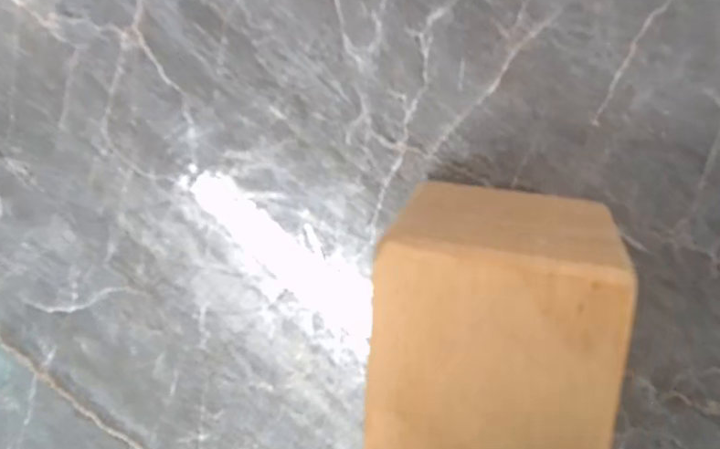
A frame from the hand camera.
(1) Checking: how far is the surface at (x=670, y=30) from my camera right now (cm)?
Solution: 8.1
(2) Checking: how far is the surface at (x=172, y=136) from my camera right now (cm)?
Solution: 10.7
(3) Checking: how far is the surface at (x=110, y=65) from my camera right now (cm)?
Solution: 10.7
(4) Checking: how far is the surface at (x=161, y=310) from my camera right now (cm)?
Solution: 11.6
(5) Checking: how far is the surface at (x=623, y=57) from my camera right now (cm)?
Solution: 8.4
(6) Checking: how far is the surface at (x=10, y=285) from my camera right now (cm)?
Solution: 12.4
